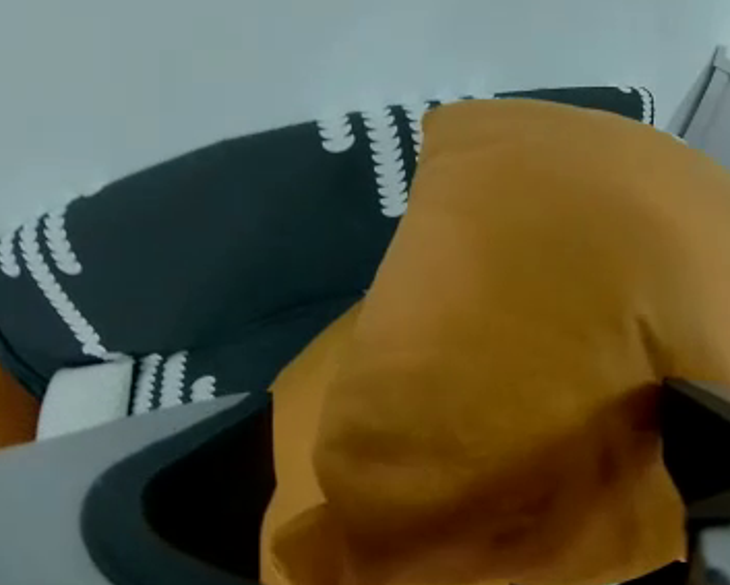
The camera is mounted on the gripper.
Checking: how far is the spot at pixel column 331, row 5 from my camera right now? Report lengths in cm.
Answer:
Approx. 32.4 centimetres
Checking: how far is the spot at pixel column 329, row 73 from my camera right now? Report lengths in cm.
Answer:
Approx. 40.0 centimetres
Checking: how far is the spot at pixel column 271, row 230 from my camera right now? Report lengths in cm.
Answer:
Approx. 47.6 centimetres
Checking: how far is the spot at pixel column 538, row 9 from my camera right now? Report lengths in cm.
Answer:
Approx. 34.1 centimetres
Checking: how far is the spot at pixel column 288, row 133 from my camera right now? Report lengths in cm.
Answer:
Approx. 42.7 centimetres
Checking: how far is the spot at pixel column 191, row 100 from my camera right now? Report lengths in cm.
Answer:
Approx. 38.7 centimetres
